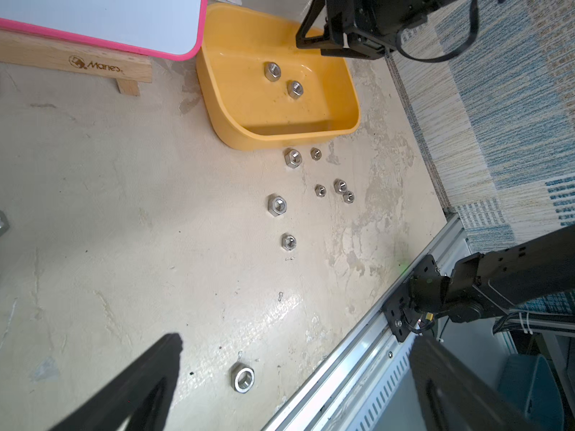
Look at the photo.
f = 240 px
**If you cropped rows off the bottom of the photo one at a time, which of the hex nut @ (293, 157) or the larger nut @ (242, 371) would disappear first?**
the larger nut

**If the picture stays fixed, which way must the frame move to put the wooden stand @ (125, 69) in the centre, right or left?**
left

